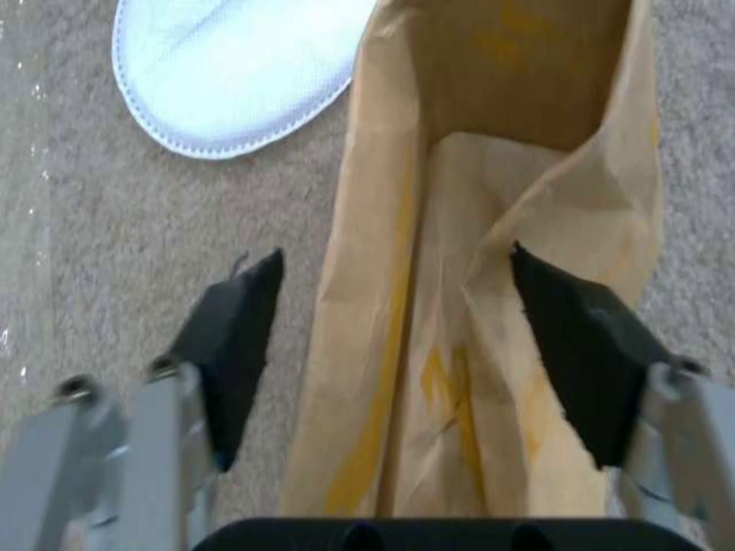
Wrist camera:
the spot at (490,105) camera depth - 14.8 cm.
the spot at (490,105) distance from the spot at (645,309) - 9.2 cm.
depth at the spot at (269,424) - 16.0 cm.
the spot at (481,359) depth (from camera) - 14.8 cm.
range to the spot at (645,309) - 15.5 cm.
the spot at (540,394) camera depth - 14.6 cm.
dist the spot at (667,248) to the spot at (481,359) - 8.9 cm.
